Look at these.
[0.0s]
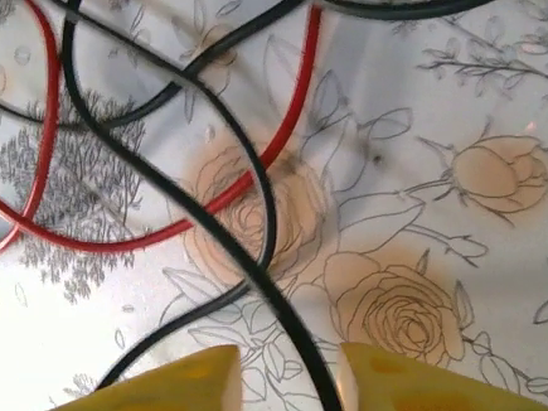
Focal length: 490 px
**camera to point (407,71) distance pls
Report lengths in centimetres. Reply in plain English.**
Roughly 10.4 centimeters from the viewpoint.

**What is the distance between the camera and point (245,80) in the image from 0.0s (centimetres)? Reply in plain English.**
Maybe 12.0 centimeters.

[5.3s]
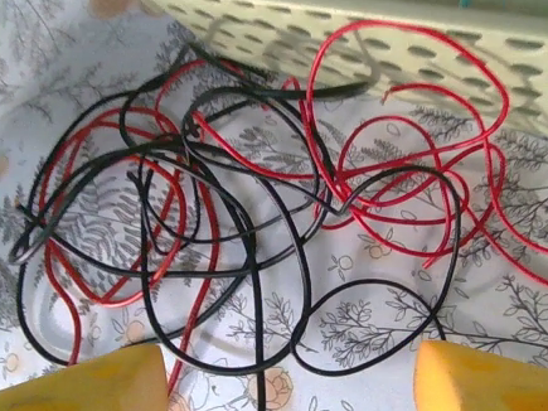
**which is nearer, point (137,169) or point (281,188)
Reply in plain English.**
Point (281,188).

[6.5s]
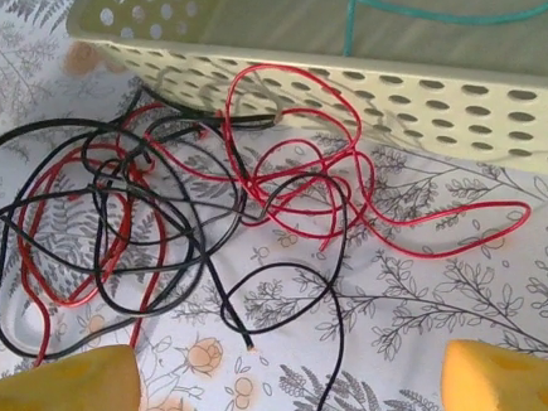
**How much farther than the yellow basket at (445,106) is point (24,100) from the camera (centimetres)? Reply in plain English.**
About 20.0 centimeters.

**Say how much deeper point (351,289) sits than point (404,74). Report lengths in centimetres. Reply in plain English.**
6.6 centimeters, approximately.

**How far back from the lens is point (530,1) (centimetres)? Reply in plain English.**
23.7 centimeters from the camera.

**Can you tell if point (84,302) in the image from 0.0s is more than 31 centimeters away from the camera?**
no

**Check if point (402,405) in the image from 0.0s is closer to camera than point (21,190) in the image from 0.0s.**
yes

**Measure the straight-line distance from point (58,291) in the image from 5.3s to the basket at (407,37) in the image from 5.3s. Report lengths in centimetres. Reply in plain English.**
approx 20.6 centimeters

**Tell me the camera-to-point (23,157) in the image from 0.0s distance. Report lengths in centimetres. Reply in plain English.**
Close to 15.2 centimeters.

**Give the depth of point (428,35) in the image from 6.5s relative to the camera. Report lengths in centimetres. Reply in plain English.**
The camera is 25.4 centimeters from point (428,35) in the image from 6.5s.

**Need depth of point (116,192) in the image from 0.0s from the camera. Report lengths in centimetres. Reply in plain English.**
It's 13.9 centimeters away.

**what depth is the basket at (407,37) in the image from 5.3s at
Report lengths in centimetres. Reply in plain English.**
Approximately 13.7 centimeters.

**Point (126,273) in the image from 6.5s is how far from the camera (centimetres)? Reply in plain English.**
Point (126,273) in the image from 6.5s sits about 28.1 centimeters away.

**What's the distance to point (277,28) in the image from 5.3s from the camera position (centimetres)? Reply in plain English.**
17.1 centimeters.

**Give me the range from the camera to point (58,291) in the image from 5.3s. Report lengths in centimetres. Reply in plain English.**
Point (58,291) in the image from 5.3s sits about 25.0 centimeters away.

